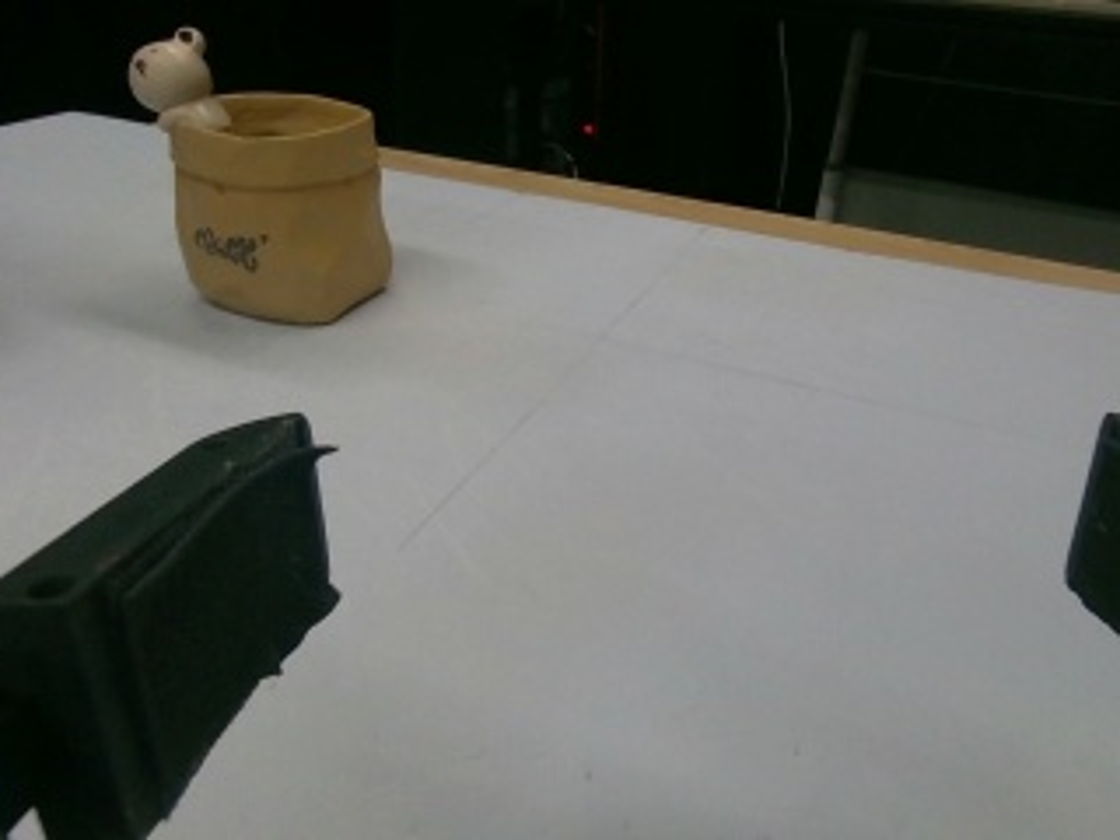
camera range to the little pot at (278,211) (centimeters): 29
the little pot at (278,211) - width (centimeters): 8
